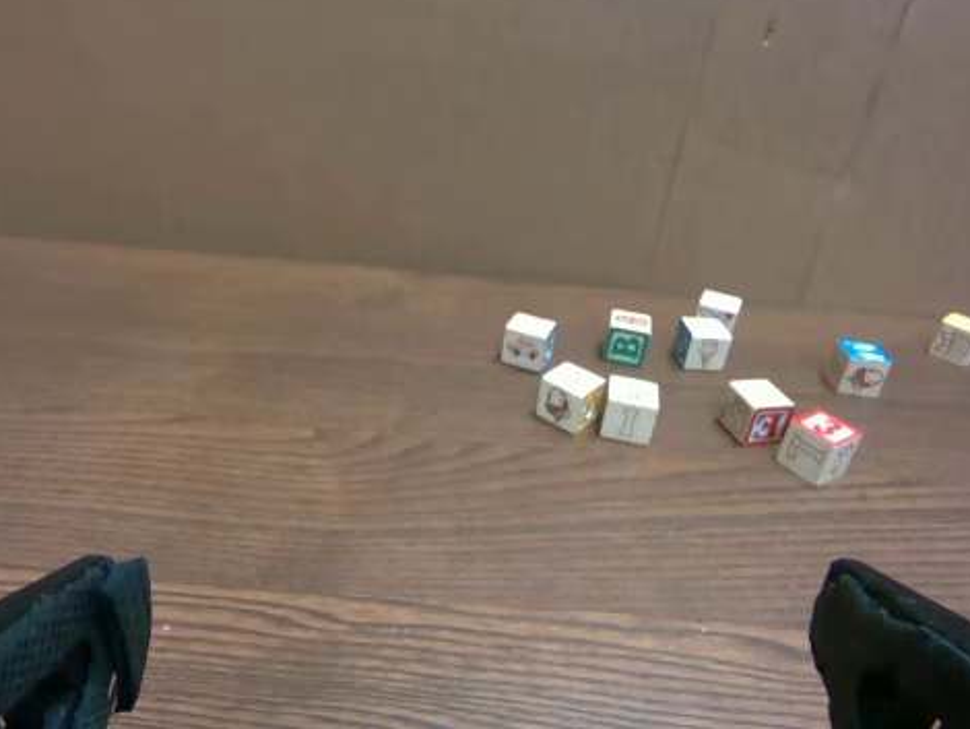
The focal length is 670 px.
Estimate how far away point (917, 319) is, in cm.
63.0
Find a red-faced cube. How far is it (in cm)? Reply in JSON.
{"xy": [818, 447], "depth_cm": 38.9}
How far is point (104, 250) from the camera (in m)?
0.59
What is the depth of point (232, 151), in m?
0.57
